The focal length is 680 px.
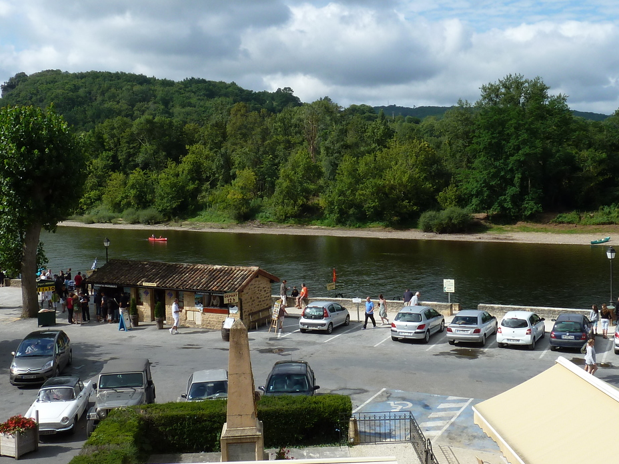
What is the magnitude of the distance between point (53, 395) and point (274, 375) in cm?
565

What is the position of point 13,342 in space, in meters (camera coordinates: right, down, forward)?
(-12.07, 4.48, 28.23)

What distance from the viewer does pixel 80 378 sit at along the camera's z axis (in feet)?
73.0

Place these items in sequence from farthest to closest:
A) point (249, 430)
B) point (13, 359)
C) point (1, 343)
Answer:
point (1, 343), point (13, 359), point (249, 430)

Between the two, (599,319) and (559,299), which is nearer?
(599,319)

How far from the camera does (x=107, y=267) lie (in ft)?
111

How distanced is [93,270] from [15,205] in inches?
225

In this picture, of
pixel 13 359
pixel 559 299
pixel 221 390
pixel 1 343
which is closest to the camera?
pixel 221 390

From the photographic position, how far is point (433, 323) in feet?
91.3

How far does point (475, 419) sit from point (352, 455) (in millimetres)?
3429

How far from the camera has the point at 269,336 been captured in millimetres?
28986

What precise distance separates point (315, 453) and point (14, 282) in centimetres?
3392

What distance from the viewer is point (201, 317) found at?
102ft

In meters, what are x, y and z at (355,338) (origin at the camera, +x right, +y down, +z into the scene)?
(1.91, 4.41, 28.39)

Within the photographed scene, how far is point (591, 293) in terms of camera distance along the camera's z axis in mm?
46976

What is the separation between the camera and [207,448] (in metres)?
15.9

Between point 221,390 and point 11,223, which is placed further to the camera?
point 11,223

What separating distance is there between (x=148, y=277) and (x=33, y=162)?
7.36 metres

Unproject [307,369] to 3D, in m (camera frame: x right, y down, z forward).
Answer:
(-0.04, 3.73, 18.73)

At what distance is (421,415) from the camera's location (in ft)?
59.0

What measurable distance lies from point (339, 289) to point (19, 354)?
31.6m

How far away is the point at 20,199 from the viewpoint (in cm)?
3108

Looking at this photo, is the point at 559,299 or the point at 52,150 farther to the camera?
the point at 559,299
